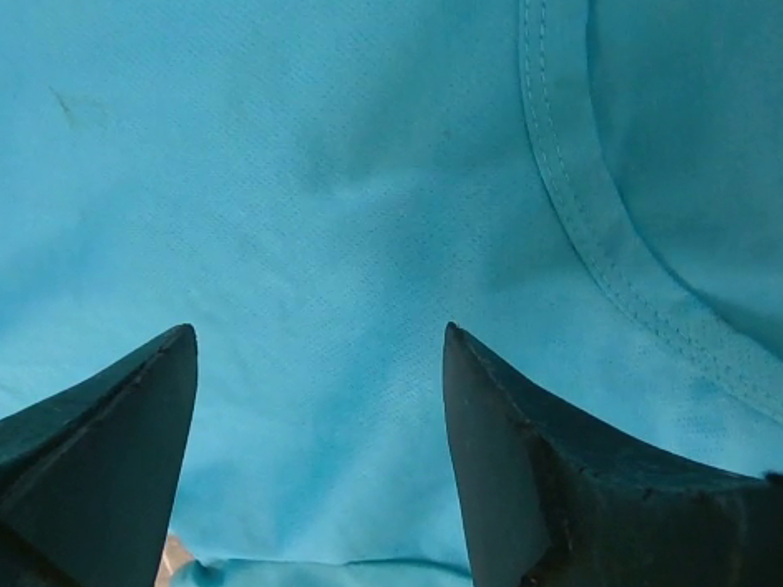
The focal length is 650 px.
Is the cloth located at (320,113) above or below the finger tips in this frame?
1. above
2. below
1.
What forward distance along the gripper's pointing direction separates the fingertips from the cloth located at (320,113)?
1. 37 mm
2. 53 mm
2.
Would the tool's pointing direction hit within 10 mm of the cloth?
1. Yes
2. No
2.
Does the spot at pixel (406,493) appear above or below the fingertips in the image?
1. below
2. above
1.
